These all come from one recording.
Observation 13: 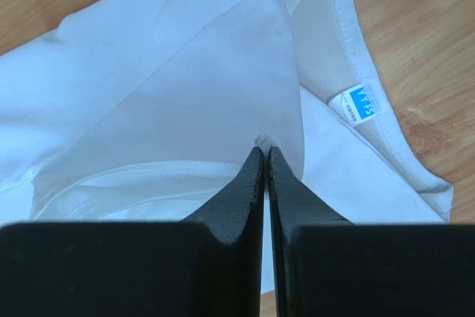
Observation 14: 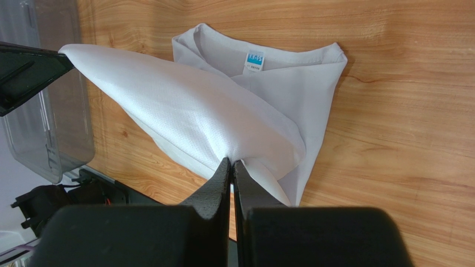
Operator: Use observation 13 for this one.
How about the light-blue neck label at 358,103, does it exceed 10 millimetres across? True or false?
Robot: True
